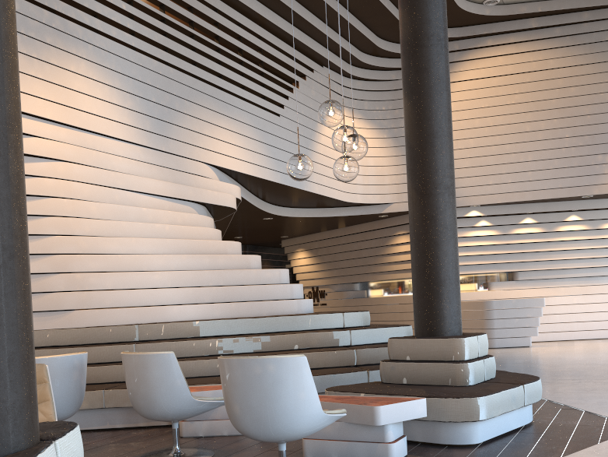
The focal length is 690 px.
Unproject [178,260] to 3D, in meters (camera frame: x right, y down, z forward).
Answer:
(-1.34, 0.34, 7.25)

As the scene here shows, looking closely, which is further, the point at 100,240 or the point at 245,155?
the point at 245,155

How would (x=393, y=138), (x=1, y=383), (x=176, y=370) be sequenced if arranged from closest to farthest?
1. (x=1, y=383)
2. (x=176, y=370)
3. (x=393, y=138)

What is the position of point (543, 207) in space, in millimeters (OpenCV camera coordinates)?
(4554, -372, 13440)

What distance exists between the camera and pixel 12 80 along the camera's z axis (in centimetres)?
168

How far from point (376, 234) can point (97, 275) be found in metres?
9.05

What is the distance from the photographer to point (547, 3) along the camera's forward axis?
12.9 metres

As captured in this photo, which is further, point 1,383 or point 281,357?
point 281,357

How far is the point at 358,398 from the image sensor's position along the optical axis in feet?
14.9

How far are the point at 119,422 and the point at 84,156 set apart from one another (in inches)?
107

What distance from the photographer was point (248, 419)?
3.56 meters

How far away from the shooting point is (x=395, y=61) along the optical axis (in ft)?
44.6

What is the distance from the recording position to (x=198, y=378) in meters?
6.27

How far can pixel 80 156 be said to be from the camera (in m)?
6.84

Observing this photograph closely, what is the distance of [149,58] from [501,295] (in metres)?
8.96

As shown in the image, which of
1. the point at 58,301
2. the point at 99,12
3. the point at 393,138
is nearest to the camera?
the point at 58,301

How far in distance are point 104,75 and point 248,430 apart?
491cm

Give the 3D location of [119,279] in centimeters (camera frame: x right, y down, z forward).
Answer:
(-184, 51, 675)

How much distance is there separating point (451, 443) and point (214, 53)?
6.45m

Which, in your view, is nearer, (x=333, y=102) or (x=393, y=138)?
(x=333, y=102)

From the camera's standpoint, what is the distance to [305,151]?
11596mm

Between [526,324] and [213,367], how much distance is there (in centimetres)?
826

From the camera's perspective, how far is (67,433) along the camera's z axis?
5.83 feet
